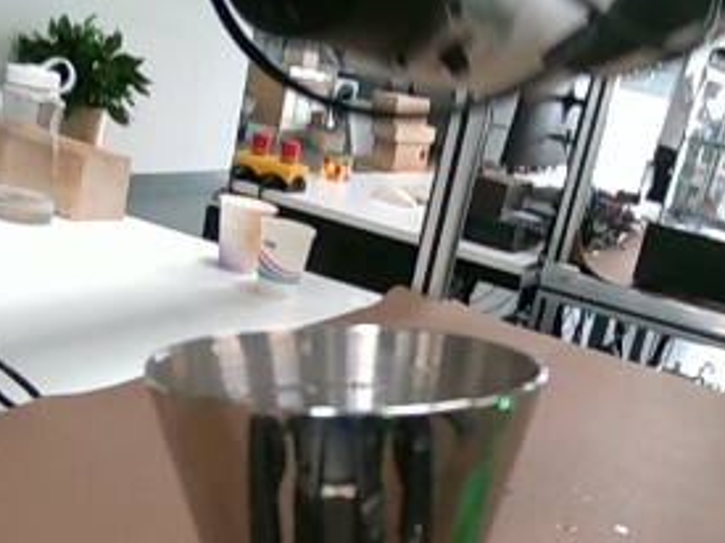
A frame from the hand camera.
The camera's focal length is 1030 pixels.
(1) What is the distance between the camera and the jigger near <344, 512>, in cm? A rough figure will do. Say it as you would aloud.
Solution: ten centimetres
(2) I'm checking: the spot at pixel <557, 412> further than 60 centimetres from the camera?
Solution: yes
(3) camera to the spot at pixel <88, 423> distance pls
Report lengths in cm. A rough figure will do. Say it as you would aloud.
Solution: seventy-three centimetres
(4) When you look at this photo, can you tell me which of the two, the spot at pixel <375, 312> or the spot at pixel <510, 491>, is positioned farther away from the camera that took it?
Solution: the spot at pixel <375, 312>
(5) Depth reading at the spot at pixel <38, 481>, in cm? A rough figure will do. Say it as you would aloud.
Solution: sixty-three centimetres
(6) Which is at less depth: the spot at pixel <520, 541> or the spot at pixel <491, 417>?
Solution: the spot at pixel <491, 417>
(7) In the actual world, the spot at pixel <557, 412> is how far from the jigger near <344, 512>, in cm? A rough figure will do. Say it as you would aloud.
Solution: ninety-three centimetres
